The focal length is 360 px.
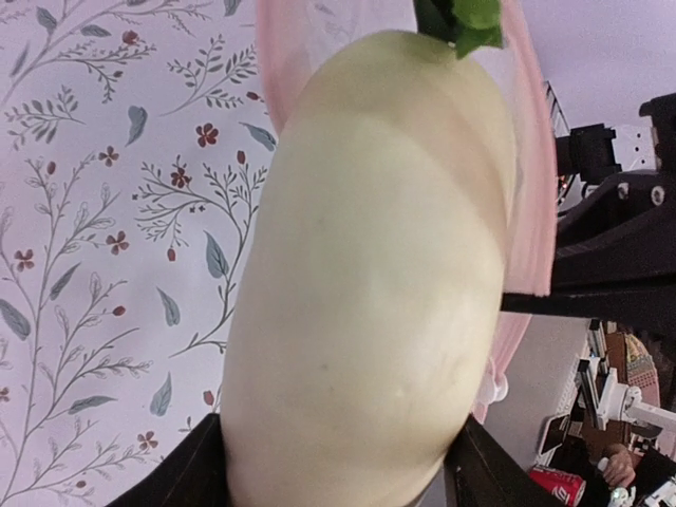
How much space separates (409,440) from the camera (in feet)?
0.23

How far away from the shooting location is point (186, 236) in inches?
8.66

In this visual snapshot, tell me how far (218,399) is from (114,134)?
0.625 ft

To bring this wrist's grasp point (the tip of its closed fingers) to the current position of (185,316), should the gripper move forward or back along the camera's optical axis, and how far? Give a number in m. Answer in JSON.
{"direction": "forward", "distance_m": 0.124}

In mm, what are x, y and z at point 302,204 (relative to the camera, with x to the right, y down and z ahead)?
(-6, -9, 68)

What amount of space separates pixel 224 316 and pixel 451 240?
19.8 centimetres

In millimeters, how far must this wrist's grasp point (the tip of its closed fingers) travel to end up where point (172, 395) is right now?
165

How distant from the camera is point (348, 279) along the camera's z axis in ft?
0.21

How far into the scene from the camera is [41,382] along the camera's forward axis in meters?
0.16

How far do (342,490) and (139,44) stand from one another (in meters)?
0.27

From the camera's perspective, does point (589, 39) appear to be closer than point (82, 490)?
No

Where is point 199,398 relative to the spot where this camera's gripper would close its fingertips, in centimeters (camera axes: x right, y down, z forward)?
(-9.3, 5.1, 12.6)

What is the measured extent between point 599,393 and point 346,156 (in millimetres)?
1099

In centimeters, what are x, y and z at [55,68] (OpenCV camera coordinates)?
(-18.1, -11.7, 16.4)

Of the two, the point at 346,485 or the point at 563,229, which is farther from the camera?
the point at 563,229

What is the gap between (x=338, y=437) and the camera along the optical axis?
0.216 ft

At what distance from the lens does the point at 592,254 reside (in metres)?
0.08

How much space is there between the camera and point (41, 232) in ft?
0.55

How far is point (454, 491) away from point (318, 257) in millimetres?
74

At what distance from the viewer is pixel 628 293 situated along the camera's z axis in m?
0.07

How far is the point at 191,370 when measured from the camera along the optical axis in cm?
21.8

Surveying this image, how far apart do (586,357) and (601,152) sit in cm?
55.3

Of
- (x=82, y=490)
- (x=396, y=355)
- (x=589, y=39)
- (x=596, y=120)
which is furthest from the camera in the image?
(x=596, y=120)

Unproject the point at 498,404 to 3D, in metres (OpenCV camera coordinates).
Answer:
(0.227, 0.216, 0.435)

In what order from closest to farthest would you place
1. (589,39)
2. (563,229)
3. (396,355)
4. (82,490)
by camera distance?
(396,355) < (563,229) < (82,490) < (589,39)

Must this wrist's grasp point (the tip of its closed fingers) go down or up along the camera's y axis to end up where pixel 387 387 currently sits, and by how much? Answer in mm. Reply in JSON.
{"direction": "up", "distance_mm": 25}

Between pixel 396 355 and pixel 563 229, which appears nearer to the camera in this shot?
pixel 396 355
